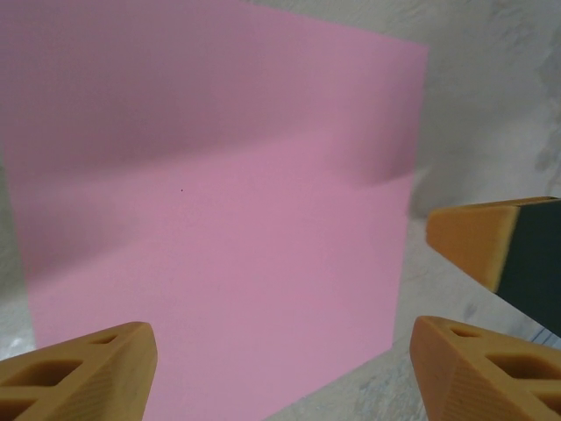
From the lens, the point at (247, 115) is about 13.6 cm away.
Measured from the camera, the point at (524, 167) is 30.8 cm away.
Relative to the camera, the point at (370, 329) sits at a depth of 22.1 cm.
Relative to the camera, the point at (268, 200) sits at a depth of 15.1 cm.
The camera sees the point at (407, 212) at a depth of 21.6 cm.
